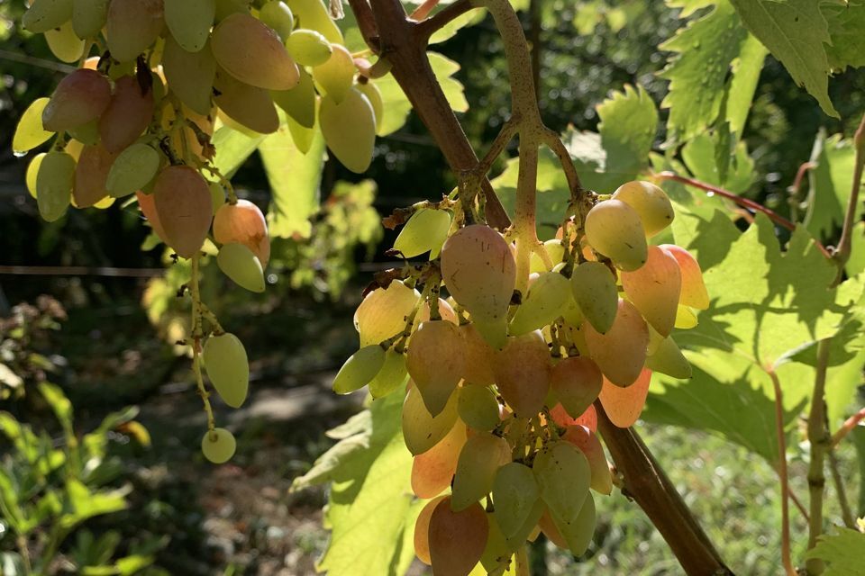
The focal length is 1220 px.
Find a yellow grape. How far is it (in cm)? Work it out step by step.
Pixel: (435, 362)
Opposite edges: (434, 415), (436, 320)
Apparent size = √((436 - 434)² + (415 - 320)²) = 95 px
Real size ≈ 2.8 cm
Distance from the camera = focal length × real size / apparent size = 1220 × 2.8 / 95 = 36.0 cm
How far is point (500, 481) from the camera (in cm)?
36.4
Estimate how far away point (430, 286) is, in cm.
37.3
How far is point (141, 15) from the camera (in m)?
0.389
